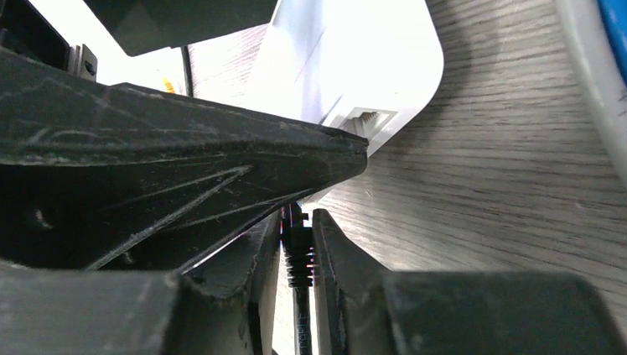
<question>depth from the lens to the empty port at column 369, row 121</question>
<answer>The distance from the camera to the empty port at column 369, row 121 is 10.1 centimetres.</answer>
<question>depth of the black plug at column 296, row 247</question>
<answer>The distance from the camera to the black plug at column 296, row 247 is 12.7 centimetres.</answer>
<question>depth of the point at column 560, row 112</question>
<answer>The distance from the camera to the point at column 560, row 112 is 8.7 centimetres.</answer>
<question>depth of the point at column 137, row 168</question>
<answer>The distance from the camera to the point at column 137, row 168 is 7.5 centimetres.</answer>
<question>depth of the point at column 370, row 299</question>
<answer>The distance from the camera to the point at column 370, row 299 is 4.0 centimetres.</answer>
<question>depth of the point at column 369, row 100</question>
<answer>The distance from the camera to the point at column 369, row 100 is 8.7 centimetres.</answer>
